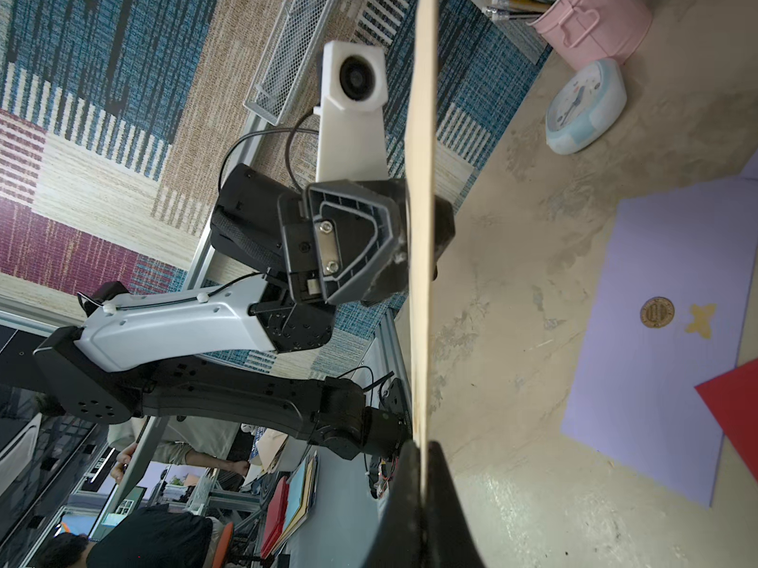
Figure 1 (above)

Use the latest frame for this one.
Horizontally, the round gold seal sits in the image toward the right.
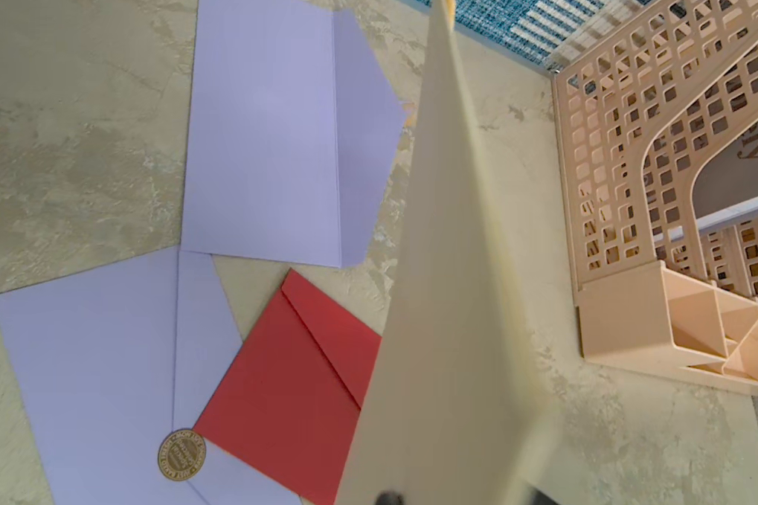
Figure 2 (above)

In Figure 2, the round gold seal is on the left.
